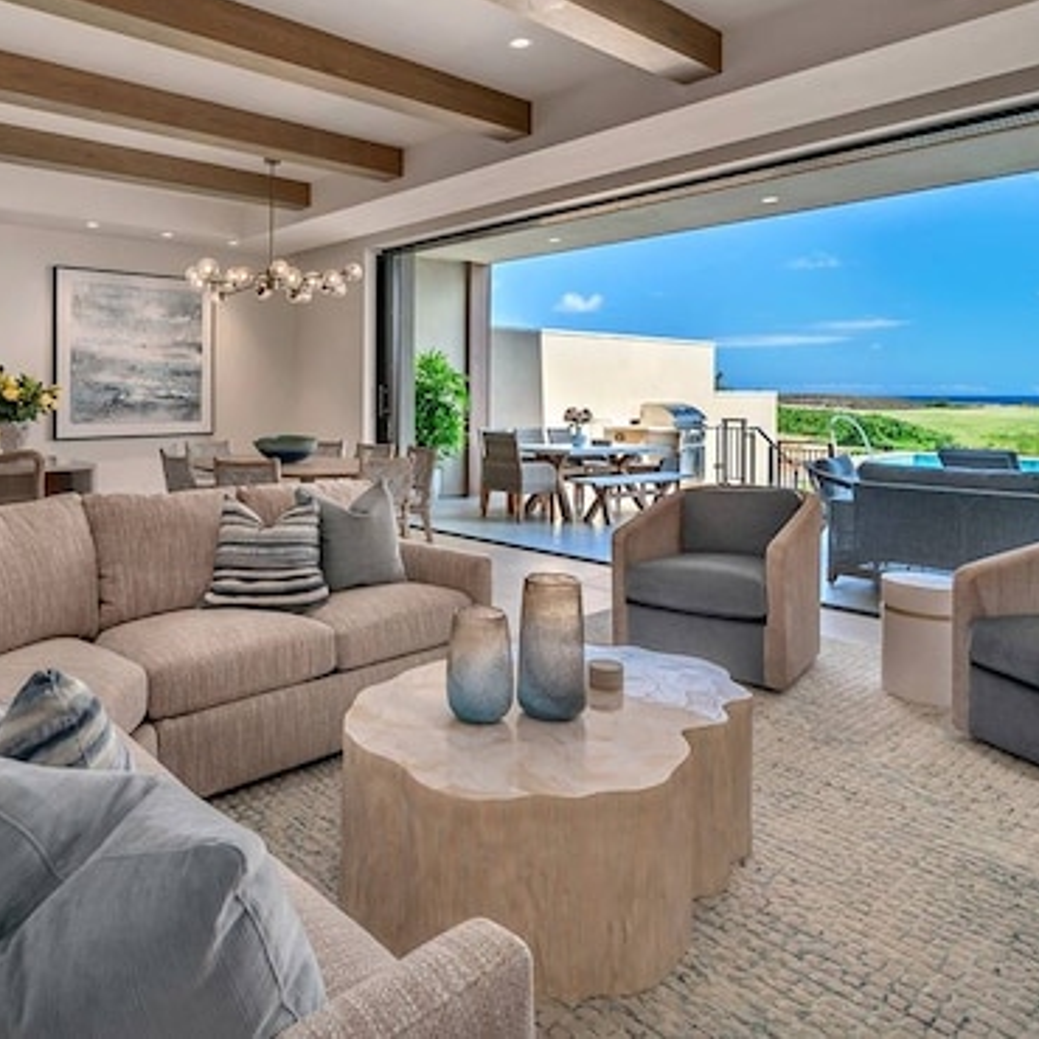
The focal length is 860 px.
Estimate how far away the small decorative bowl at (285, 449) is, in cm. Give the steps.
Opposite edges: (254, 447), (316, 447)
Real span ≈ 38.7 cm
Apparent span = 316 − 254 = 62 px
Distance = focal length × real span / apparent span = 860 × 38.7 / 62 = 536.8 cm
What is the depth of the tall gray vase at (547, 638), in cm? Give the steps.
Opposite edges: (552, 571), (551, 723)
Real span ≈ 35.6 cm
Apparent span = √((552 − 551)² + (723 − 571)²) = 152 px
Distance = focal length × real span / apparent span = 860 × 35.6 / 152 = 201.4 cm
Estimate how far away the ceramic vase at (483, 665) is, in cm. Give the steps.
Opposite edges: (479, 605), (479, 725)
Real span ≈ 28.2 cm
Apparent span = 725 − 605 = 120 px
Distance = focal length × real span / apparent span = 860 × 28.2 / 120 = 202.1 cm
